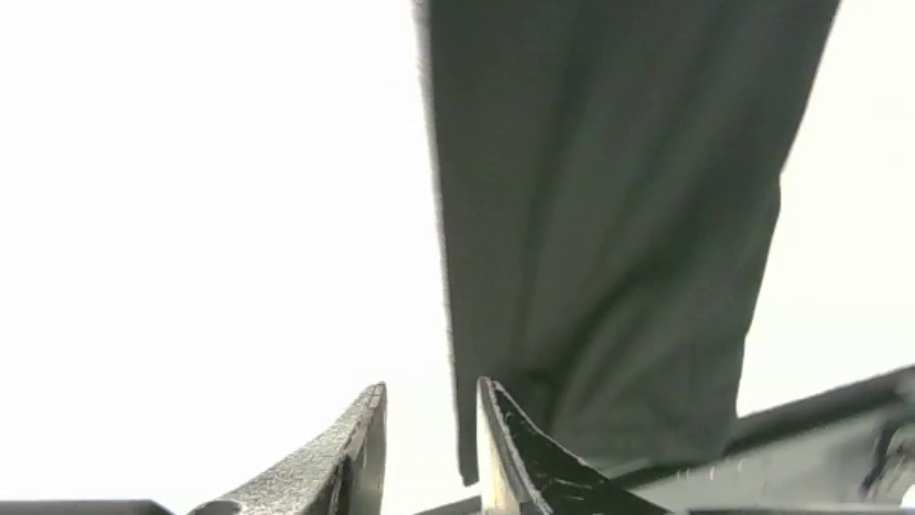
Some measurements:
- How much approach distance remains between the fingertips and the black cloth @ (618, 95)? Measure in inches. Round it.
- 6 in.
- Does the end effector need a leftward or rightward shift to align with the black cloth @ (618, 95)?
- Right.
